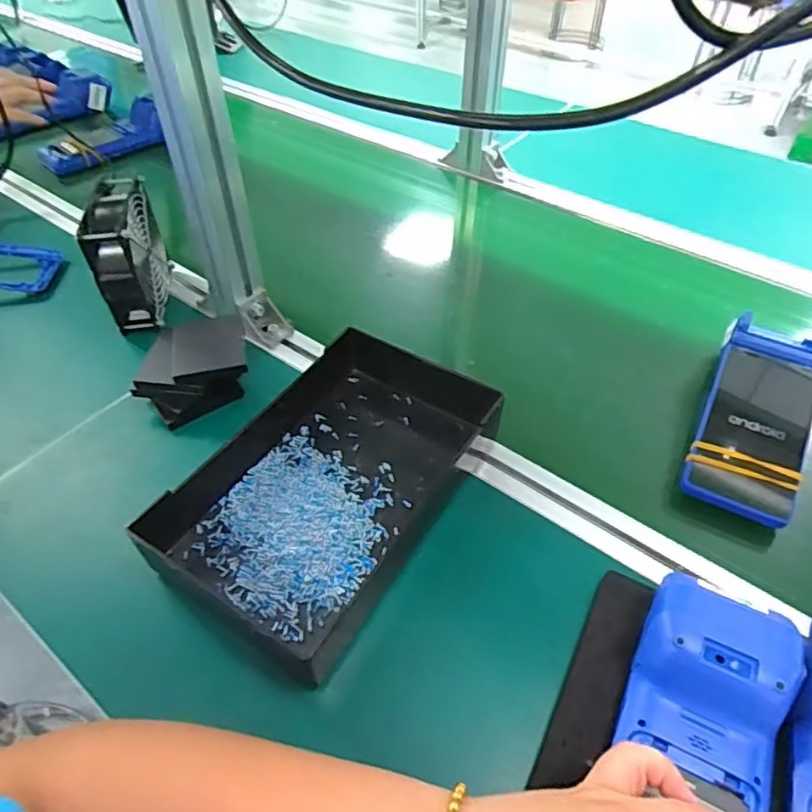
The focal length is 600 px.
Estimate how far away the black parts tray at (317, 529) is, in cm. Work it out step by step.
Opposite edges: (431, 361), (231, 626)
True span ≈ 26.4 cm
Span in the image = √((431 - 231)² + (626 - 361)²) = 332 px
Depth = focal length · true span / span in the image = 600 · 26.4 / 332 = 47.7 cm
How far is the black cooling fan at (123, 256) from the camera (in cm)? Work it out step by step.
Opposite edges: (99, 179), (150, 330)
True span ≈ 16.4 cm
Span in the image = √((150 - 99)² + (330 - 179)²) = 159 px
Depth = focal length · true span / span in the image = 600 · 16.4 / 159 = 61.9 cm
